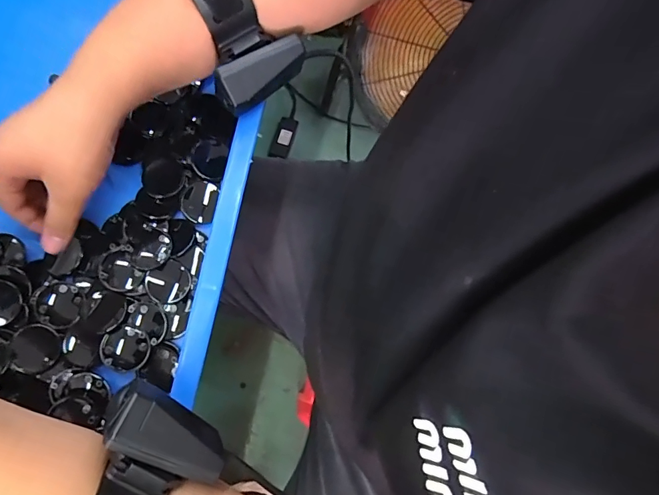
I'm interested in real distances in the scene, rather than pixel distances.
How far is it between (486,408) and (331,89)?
117.2 cm

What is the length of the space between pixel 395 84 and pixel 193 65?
2.623 feet

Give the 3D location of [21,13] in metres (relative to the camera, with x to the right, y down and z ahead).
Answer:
(-0.325, -0.247, 0.415)

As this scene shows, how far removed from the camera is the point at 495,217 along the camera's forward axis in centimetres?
23.3

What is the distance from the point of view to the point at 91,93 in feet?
0.89

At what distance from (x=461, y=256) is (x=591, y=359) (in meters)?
0.08

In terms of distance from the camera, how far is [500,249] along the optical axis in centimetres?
23.0

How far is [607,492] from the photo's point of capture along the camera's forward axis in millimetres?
181

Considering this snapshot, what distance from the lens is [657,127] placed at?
0.587ft

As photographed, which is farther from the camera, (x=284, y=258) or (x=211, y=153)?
(x=284, y=258)

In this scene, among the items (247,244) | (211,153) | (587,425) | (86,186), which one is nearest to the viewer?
(587,425)

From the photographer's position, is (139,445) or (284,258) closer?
(139,445)

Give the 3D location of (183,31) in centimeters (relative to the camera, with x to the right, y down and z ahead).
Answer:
(-9.8, -14.4, 27.6)

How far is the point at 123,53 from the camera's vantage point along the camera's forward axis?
0.878ft

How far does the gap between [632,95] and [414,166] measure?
110mm

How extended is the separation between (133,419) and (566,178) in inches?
9.30

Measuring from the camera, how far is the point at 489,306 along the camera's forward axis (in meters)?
0.23

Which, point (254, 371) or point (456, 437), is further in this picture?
point (254, 371)

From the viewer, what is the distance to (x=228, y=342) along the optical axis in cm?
107.6

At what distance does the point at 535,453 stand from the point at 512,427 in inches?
0.49

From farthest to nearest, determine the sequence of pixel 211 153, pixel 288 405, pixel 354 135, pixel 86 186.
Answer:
pixel 354 135, pixel 288 405, pixel 211 153, pixel 86 186

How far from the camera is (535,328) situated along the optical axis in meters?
0.20

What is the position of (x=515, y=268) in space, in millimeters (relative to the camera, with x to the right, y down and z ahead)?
(88, 10, 222)
